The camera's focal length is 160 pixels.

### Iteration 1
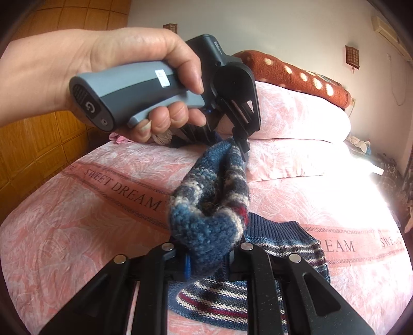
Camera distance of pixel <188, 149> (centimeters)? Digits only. 73.5

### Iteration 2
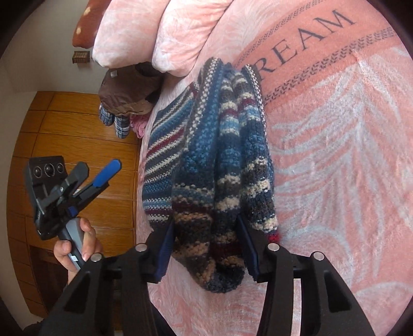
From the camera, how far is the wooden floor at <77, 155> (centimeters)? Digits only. 154.0
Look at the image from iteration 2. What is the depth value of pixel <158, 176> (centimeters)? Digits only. 21.9
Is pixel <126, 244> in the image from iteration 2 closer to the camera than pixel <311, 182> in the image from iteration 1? no
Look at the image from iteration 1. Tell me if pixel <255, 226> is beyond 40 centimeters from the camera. no
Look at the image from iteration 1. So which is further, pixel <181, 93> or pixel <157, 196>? pixel <157, 196>
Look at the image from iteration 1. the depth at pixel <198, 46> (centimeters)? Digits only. 10.2
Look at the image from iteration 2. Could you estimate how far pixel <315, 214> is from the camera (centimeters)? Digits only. 10.0
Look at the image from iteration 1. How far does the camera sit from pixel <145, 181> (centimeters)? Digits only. 50.4
